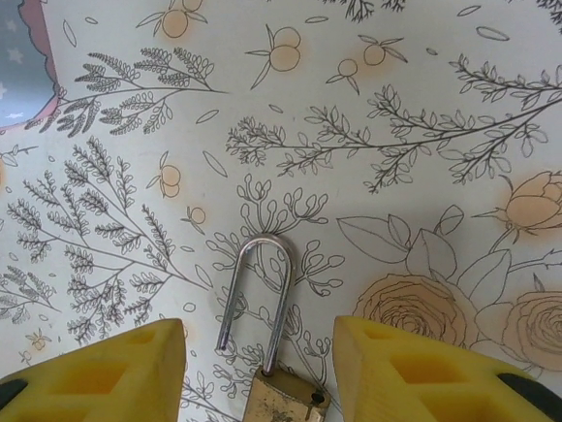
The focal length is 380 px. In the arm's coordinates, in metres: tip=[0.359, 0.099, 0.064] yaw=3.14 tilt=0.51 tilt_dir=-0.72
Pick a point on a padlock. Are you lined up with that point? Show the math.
Padlock: pixel (281, 401)
Spot straight below the gripper: (311, 271)
Gap right in the picture: about -0.009 m
Gap up in the picture: about -0.048 m
Picture right, in the arm's axes = (cos(yaw), sin(yaw)) = (cos(3.14), sin(3.14)) = (-1.000, 0.002)
Picture up, in the arm's axes = (-sin(yaw), cos(yaw)) = (-0.002, -1.000)
Move = gap right * picture right + gap up * picture up = -0.009 * (-1.000, 0.002) + (-0.048) * (-0.002, -1.000) = (0.009, 0.048) m
New position = tip + move = (0.359, 0.099) + (0.009, 0.048) = (0.368, 0.147) m
Length of the move = sqrt(0.009^2 + 0.048^2) = 0.049 m
Lined up (within 0.02 m)? 0.049 >= 0.02, so no
